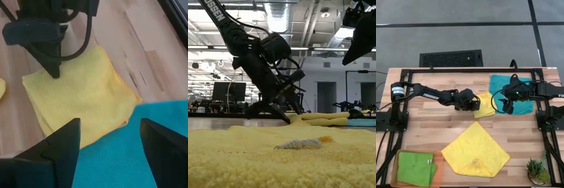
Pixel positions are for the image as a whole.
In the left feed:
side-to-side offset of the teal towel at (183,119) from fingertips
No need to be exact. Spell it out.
six inches to the right

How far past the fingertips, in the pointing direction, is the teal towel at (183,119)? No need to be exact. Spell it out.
seven inches

